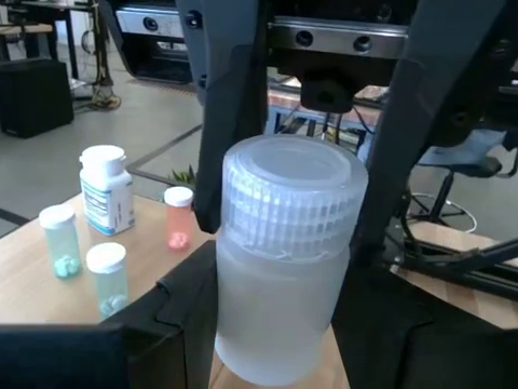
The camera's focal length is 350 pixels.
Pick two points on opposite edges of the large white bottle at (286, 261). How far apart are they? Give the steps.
True size ~ 3.1 cm
Edges: (217, 245), (344, 276)
Size in the image = sqrt((344 - 217)**2 + (276 - 245)**2) = 131 px
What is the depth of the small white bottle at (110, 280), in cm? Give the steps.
True size ~ 2.1 cm
Edges: (95, 281), (126, 279)
Size in the image = sqrt((126 - 95)**2 + (281 - 279)**2) = 31 px
Distance from the camera = focal length * true size / size in the image = 350 * 2.1 / 31 = 23.7 cm
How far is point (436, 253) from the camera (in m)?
0.59
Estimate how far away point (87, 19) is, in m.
3.62
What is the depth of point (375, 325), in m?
0.07
